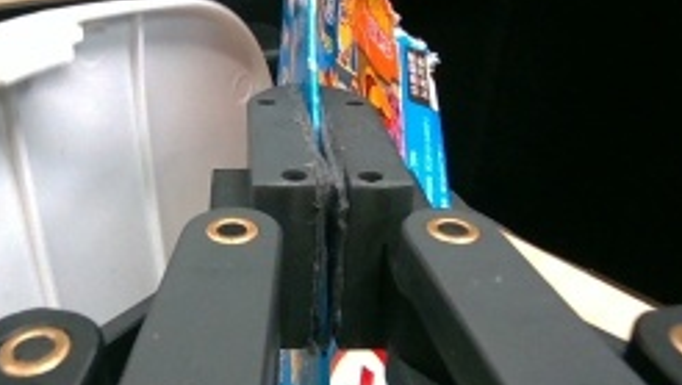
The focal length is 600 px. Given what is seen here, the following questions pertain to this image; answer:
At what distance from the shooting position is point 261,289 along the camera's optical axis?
0.218 ft

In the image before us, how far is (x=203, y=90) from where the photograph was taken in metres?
0.15

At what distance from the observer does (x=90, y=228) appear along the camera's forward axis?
123mm

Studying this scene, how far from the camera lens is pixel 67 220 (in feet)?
0.38

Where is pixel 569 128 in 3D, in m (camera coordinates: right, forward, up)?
(0.453, 1.267, 0.130)

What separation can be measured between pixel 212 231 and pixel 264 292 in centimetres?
1.4

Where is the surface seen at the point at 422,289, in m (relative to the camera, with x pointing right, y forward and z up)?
(0.009, 0.074, -0.011)

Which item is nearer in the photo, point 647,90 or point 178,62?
point 178,62

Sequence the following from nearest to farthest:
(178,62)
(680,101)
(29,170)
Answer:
(29,170) < (178,62) < (680,101)

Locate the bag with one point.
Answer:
(339, 31)

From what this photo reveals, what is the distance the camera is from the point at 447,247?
77mm

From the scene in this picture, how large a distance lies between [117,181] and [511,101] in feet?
4.30

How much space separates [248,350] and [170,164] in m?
0.09

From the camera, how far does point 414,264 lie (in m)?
0.08

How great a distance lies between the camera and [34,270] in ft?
0.37

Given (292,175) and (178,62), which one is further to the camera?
(178,62)

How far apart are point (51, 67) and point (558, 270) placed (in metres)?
0.65

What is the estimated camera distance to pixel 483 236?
0.08 meters
